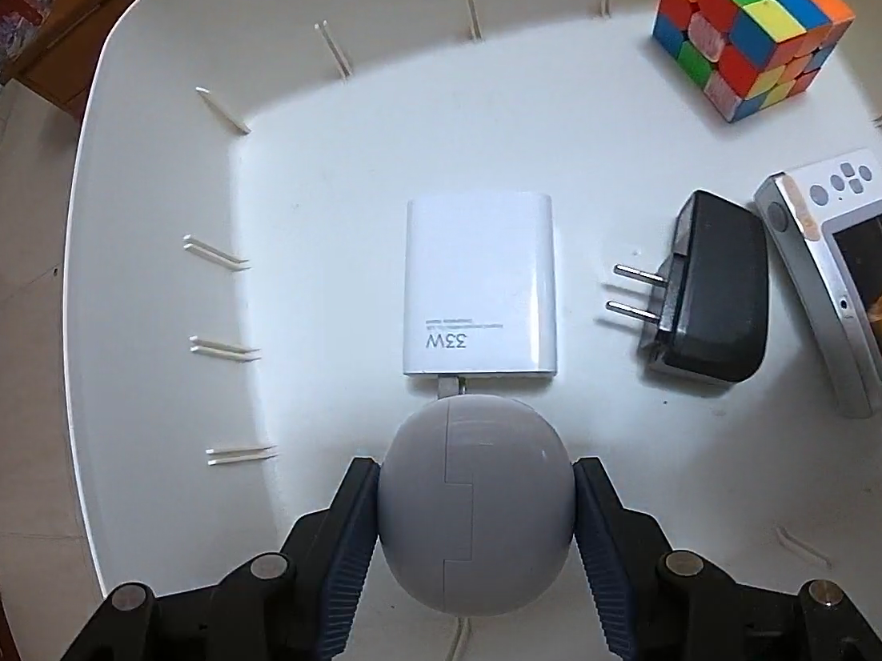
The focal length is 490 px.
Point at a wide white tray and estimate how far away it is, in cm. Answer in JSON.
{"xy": [166, 75], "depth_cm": 13.7}
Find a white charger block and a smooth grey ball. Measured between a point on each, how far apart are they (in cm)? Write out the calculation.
White charger block: at (481, 286), depth ≈ 14.0 cm
Smooth grey ball: at (475, 505), depth ≈ 10.1 cm
Offset in the image plane ≈ 5.1 cm
Depth offset = 14.0 − 10.1 = 3.9 cm
Straight-line distance = √(offset in the image plane² + depth offset²) = √(5.1² + 3.9²) = 6.4 cm
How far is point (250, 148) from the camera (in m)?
0.186
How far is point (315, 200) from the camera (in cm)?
17.8
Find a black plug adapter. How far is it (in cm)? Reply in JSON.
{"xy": [711, 290], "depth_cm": 13.4}
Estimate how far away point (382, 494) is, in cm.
10.6
